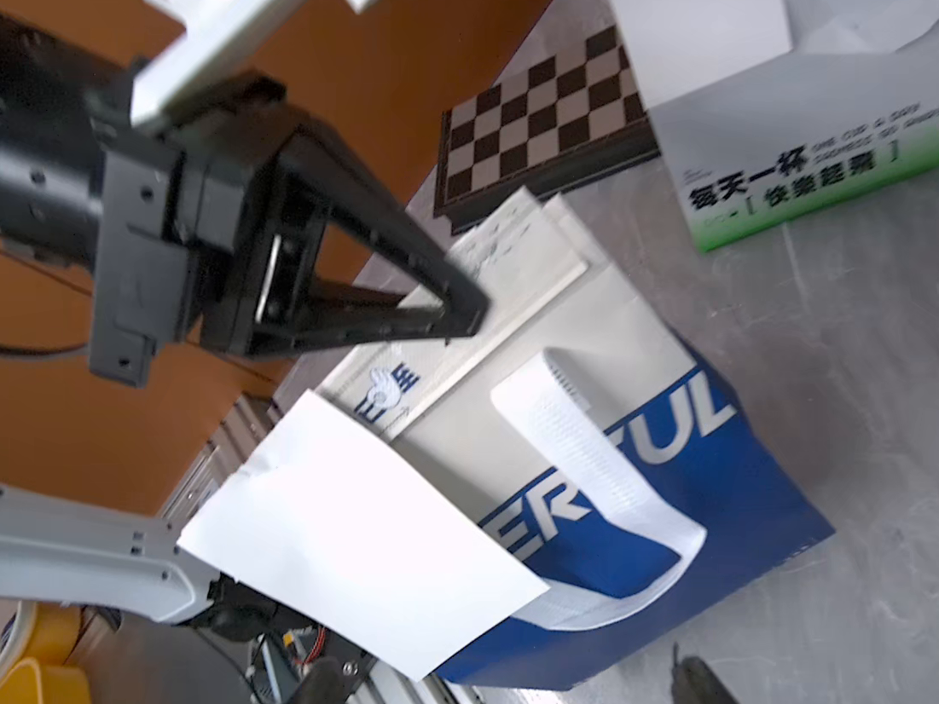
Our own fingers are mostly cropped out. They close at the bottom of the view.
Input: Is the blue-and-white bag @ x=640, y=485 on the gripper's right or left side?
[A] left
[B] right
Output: B
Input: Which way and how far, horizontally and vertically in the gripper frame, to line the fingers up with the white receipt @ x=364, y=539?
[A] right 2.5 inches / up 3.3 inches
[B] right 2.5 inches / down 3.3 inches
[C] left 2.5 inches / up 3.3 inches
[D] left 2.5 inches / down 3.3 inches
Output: D
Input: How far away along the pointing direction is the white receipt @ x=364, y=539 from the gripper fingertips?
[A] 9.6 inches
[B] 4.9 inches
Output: B
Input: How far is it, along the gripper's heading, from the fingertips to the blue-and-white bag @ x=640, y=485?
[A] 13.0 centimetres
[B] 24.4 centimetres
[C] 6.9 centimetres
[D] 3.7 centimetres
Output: A
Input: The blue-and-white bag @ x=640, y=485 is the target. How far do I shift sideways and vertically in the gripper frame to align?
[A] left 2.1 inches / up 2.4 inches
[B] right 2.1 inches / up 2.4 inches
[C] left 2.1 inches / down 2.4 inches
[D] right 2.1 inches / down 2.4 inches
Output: D
